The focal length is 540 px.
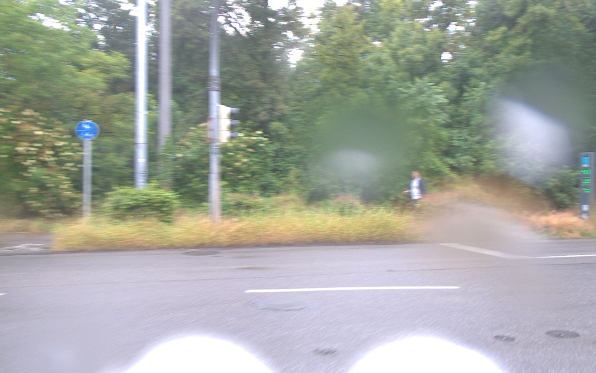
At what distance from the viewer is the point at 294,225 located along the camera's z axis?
13039 millimetres

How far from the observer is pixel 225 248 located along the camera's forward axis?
1226 cm

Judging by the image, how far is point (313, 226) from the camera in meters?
13.0

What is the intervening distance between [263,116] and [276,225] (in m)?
10.5

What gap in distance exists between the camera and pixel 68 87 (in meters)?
18.2

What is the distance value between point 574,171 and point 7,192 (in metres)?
20.8

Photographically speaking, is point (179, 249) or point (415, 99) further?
point (415, 99)

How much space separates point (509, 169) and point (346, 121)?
23.2 feet

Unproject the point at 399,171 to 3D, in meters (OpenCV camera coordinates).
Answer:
(3.95, -0.57, 20.85)

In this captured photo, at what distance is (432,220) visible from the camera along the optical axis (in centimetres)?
1539

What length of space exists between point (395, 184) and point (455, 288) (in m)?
13.4

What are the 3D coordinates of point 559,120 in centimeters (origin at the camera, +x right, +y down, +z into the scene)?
(1176, -281, 2398)

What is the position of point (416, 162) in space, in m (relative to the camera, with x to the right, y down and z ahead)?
(4.69, -0.93, 21.31)

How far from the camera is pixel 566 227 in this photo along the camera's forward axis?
50.3 ft

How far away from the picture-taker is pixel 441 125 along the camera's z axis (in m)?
24.0

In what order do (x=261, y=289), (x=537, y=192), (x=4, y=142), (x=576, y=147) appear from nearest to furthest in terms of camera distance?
(x=261, y=289) → (x=4, y=142) → (x=537, y=192) → (x=576, y=147)

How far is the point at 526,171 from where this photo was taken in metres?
21.5

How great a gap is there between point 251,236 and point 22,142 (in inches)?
355

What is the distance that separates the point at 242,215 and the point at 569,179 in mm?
15356

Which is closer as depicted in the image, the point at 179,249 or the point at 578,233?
the point at 179,249

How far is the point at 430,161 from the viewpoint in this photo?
21.2 meters

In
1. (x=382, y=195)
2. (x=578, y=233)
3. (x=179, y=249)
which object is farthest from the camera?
(x=382, y=195)
